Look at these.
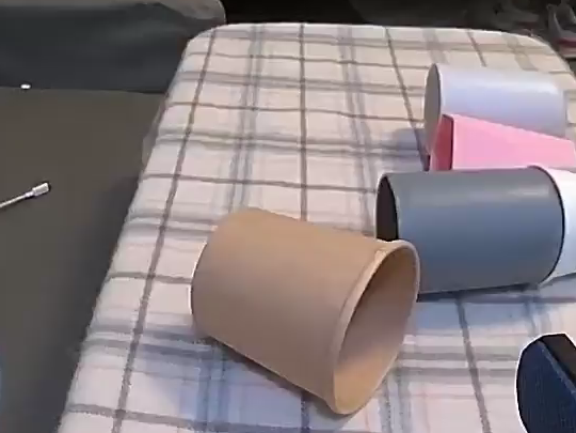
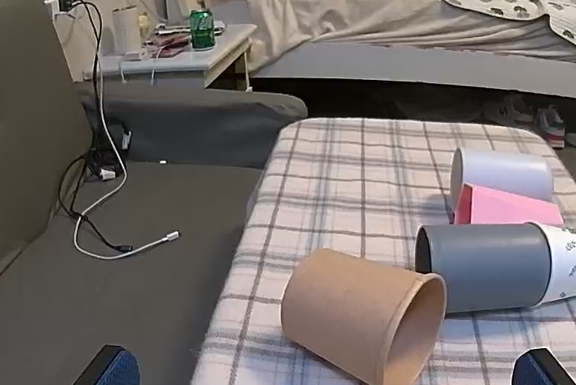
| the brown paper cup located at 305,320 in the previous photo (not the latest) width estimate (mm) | 76 |
